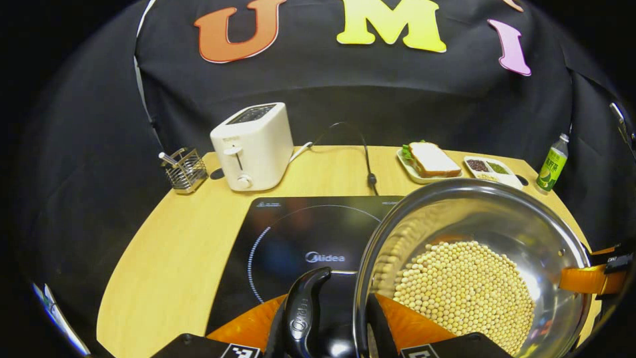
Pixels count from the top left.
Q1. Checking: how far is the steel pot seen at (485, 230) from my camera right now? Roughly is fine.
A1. 18 centimetres.

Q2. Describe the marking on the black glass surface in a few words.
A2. A thin circle outline and a brand logo

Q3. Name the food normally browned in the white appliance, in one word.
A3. Bread

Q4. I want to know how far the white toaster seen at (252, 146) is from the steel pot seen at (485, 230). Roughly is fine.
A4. 38 centimetres.

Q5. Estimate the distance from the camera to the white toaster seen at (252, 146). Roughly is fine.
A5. 37 centimetres.

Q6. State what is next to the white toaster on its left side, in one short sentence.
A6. A small metal wire basket is to the left of the toaster.

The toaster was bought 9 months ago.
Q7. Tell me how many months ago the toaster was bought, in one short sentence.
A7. The toaster was bought 9 months ago.

